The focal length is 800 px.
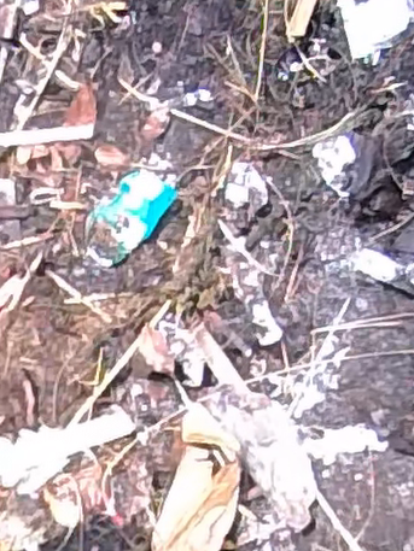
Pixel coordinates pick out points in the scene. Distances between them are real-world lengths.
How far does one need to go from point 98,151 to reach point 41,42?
0.177 m

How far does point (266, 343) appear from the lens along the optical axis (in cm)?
89.5

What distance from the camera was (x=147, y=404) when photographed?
2.983 feet

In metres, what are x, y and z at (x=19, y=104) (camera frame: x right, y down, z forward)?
(-0.241, -0.222, 1.024)

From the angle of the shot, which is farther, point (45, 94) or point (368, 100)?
point (45, 94)

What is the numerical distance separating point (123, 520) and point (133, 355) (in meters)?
0.169

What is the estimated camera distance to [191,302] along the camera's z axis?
0.896m

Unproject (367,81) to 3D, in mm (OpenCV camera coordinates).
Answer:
(187, -226, 904)

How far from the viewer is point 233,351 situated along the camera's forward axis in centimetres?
90.2

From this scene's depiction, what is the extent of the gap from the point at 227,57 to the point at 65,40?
0.732 feet

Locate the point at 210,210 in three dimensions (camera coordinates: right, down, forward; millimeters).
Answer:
(4, -76, 924)

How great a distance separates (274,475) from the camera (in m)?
0.854

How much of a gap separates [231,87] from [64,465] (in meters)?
0.465

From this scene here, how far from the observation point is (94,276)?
3.067 ft

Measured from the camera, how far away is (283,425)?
2.894ft

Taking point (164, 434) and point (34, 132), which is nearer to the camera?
point (164, 434)

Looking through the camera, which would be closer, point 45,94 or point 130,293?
point 130,293

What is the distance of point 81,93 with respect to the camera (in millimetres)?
979

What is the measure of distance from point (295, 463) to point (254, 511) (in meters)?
0.065

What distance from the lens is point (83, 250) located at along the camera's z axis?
0.949 m

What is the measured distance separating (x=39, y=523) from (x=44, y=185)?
0.382 meters
